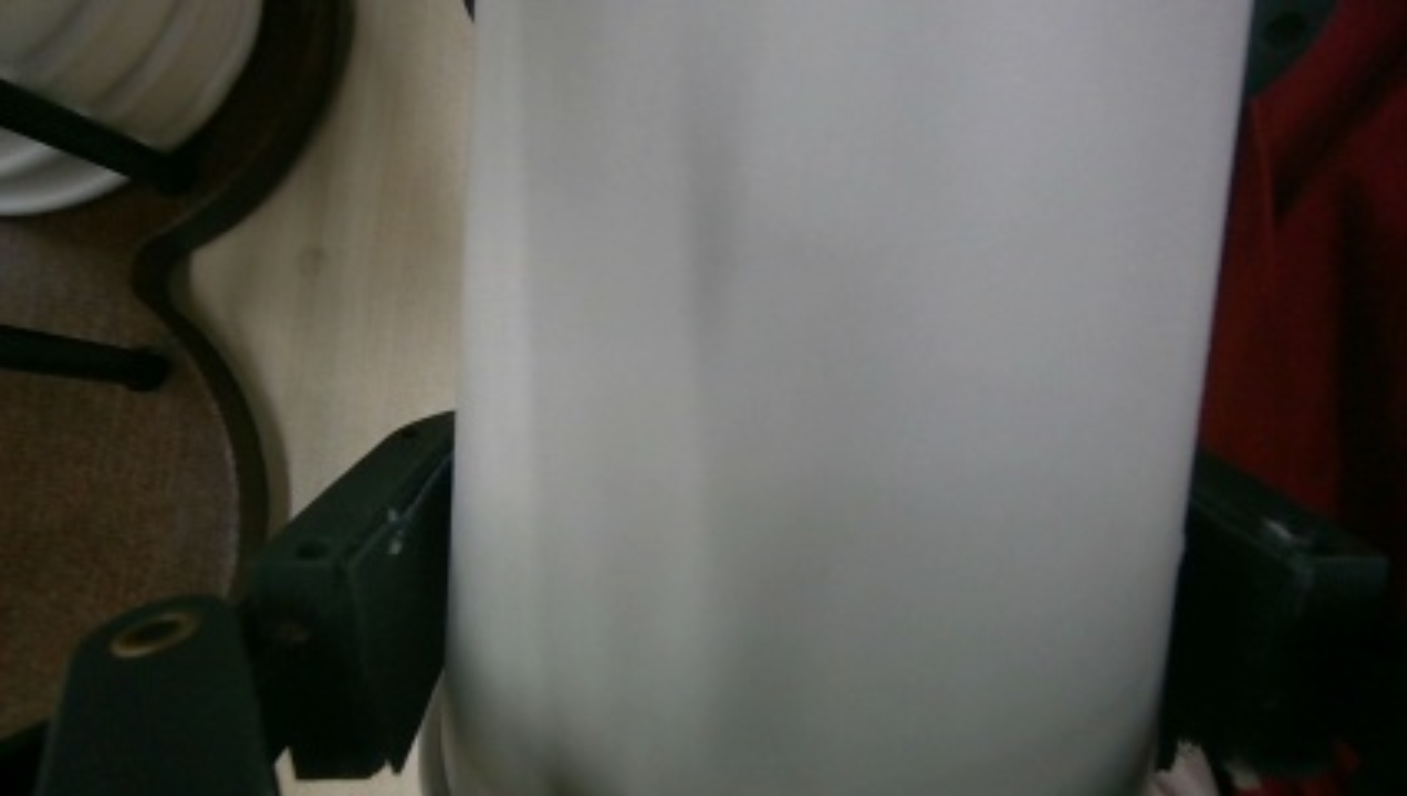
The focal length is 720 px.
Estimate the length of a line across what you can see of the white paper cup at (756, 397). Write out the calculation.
Physical span: about 6.4 cm
Opposite edges: (462, 397), (1199, 397)
Span in pixels = 1199 - 462 = 737 px
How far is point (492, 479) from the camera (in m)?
0.063
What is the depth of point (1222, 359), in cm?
17.8
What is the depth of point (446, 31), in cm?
15.3
